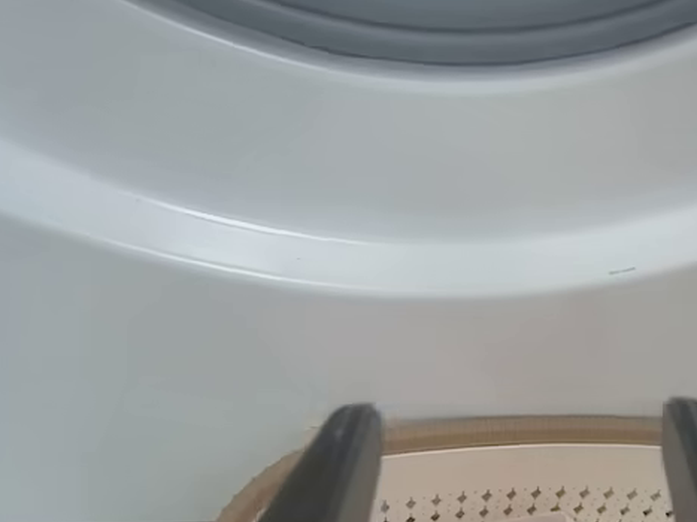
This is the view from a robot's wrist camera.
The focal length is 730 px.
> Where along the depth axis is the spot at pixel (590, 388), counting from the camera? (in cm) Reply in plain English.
The distance between the lens and the spot at pixel (590, 388) is 30.2 centimeters.
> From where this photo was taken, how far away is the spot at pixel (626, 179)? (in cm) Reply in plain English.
The camera sees the spot at pixel (626, 179) at a depth of 23.3 centimeters.
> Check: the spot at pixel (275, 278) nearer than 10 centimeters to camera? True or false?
False.
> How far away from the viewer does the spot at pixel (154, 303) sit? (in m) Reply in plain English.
The range from the camera to the spot at pixel (154, 303) is 0.271 meters.
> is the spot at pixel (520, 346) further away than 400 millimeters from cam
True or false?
False.
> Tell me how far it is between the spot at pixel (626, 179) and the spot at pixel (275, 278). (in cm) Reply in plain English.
The spot at pixel (275, 278) lies at a distance from the spot at pixel (626, 179) of about 12.4 centimeters.
